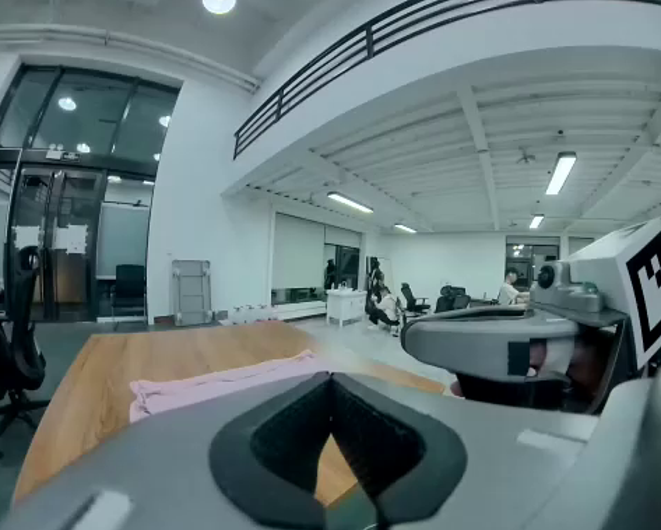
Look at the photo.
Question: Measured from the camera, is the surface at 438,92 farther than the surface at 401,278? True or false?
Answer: false

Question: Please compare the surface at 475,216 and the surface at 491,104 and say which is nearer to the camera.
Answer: The surface at 491,104 sits closer.

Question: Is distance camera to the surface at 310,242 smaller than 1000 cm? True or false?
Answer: true

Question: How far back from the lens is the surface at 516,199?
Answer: Depth: 299 cm.

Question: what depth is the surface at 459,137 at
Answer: About 190 cm from the camera.

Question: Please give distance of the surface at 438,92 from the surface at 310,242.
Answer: It's about 453 cm.

